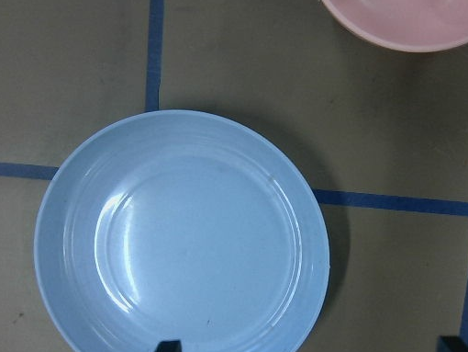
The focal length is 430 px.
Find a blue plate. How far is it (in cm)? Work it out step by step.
Pixel: (180, 231)
Edges: (37, 224), (327, 282)
Apparent span = √((327 − 37)² + (282 − 224)²) = 296 px
Actual span ≈ 20.0 cm
Distance from the camera = focal length × actual span / apparent span = 430 × 20.0 / 296 = 29.1 cm
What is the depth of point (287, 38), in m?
0.291
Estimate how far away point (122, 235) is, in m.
0.306
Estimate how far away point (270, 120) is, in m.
0.298
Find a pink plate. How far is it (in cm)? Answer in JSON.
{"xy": [415, 13], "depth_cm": 27.4}
